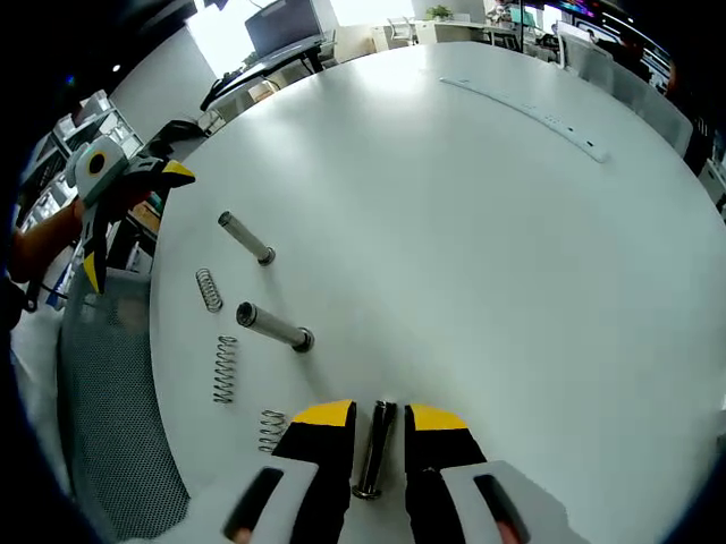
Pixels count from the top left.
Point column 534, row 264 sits 0.14 m from the camera.
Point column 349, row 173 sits 0.21 m from the camera.
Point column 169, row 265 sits 0.24 m from the camera.
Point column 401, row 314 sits 0.14 m from the camera.
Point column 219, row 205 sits 0.25 m from the camera.
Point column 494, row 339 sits 0.13 m from the camera.
